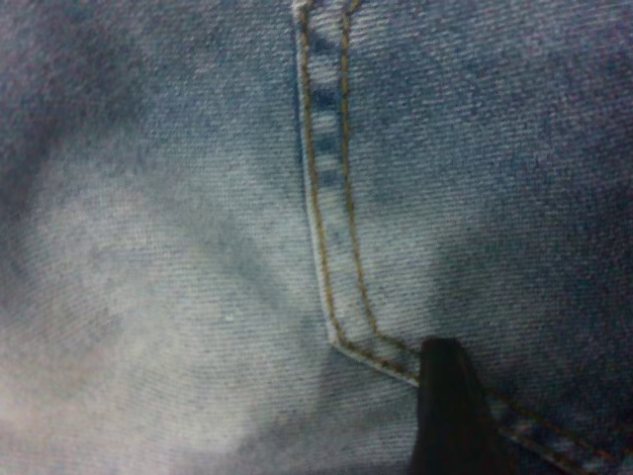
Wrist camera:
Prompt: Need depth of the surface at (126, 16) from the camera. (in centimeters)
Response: 13.1 cm.

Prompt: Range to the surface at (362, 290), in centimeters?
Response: 12.6 cm.

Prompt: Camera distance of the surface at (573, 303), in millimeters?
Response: 122 mm.

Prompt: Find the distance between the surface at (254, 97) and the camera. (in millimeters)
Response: 131 mm.

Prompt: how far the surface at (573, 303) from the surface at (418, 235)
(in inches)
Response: 1.3 in.

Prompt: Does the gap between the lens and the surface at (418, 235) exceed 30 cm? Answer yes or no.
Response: No.

